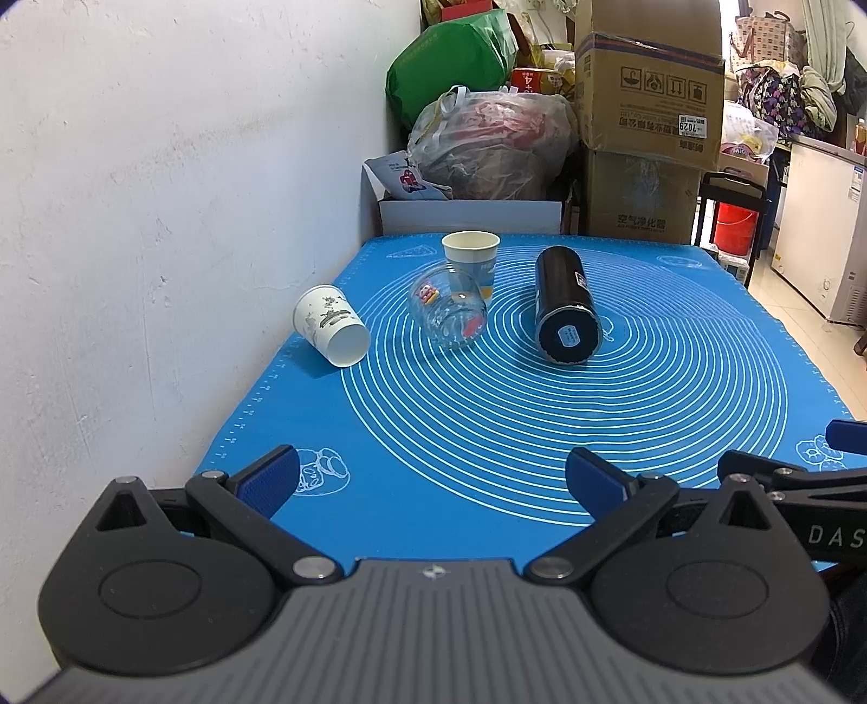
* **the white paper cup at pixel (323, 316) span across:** 57 mm
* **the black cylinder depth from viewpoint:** 369 mm
